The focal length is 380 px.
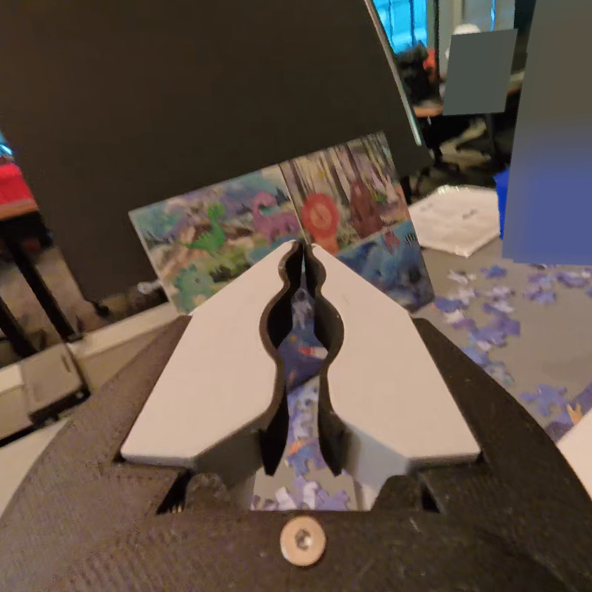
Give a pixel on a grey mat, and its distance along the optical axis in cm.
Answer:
(588, 336), 37.7 cm

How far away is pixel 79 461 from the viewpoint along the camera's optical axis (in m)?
0.066

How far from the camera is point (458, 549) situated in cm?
5.0

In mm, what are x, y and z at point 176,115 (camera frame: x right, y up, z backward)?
(-117, 180, -372)

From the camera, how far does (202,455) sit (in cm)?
6.6

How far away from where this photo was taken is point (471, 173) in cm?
282.0

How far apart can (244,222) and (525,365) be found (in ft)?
1.017

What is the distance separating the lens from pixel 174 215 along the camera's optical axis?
339 mm

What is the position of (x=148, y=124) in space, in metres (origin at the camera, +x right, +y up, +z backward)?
(-0.140, 0.166, -0.362)

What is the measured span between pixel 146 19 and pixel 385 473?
17.74 inches

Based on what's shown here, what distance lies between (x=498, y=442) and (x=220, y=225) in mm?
325

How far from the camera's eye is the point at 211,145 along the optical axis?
1.266ft

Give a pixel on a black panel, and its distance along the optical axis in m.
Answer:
[152, 103], 0.364 m

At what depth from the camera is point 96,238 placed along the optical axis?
341 millimetres

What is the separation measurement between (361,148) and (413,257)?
148 mm

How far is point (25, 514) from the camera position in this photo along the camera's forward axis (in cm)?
5.9
